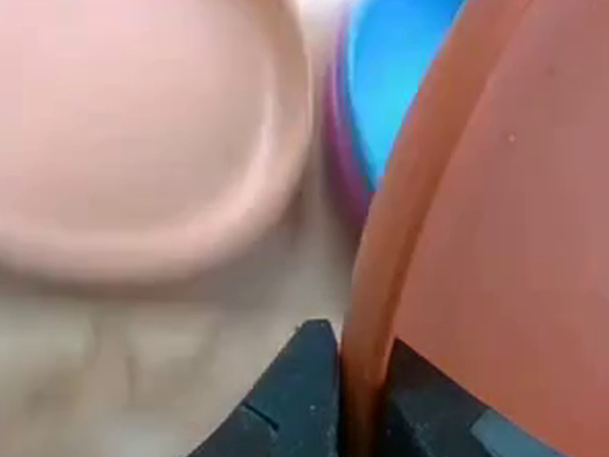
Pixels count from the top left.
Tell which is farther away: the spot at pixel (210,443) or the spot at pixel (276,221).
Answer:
The spot at pixel (276,221).
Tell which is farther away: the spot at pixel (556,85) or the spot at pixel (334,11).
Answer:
The spot at pixel (334,11).
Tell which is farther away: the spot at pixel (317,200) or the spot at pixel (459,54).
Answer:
The spot at pixel (317,200).
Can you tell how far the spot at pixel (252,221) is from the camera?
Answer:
256 mm.
